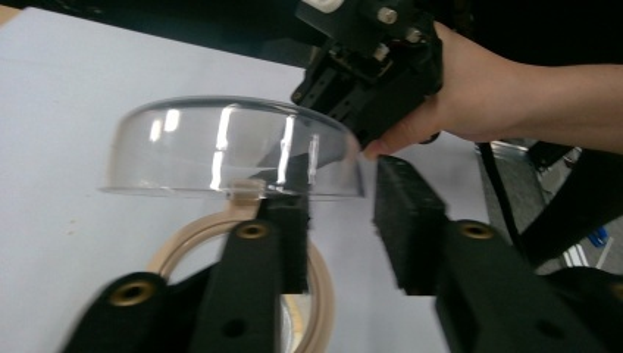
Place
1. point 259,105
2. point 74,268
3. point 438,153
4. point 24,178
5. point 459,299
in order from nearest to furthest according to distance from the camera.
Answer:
point 459,299 → point 259,105 → point 74,268 → point 24,178 → point 438,153

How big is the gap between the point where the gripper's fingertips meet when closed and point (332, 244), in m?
0.14

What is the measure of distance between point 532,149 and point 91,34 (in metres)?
1.50

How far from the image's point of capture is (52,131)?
26.4cm

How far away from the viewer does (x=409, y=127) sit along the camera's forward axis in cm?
19.4

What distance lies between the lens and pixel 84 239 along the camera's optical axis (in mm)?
220

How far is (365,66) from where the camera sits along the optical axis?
0.18 metres

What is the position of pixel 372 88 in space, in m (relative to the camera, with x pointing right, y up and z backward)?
(0.033, 0.047, -0.172)

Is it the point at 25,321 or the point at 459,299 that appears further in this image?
the point at 25,321

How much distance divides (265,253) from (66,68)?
1.143ft

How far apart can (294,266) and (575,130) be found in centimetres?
24.3

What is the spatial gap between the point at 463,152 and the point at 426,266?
0.28 m

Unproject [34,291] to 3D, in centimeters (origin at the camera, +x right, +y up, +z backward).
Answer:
(-17.3, -7.2, -19.8)

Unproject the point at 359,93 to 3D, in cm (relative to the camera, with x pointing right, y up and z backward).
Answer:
(2.7, 4.7, -17.9)

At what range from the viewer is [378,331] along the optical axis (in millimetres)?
216

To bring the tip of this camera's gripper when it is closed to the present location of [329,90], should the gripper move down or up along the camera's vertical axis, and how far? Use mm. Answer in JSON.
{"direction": "up", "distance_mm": 56}

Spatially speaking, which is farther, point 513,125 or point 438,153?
point 438,153

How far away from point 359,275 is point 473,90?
0.15 meters

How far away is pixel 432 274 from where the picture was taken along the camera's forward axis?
83 millimetres

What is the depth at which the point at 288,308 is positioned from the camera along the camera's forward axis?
0.707 ft

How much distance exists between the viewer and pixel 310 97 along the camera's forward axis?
0.21 m

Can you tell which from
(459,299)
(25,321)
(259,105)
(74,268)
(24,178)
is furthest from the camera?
(24,178)

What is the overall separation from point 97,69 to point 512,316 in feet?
1.23

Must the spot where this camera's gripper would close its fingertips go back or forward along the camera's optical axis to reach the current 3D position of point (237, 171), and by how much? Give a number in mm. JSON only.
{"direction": "back", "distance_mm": 18}

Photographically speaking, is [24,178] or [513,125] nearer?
[513,125]

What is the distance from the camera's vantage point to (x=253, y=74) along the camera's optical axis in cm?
34.3

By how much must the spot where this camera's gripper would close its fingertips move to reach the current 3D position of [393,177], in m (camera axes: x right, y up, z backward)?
(0.014, 0.002, 0.018)
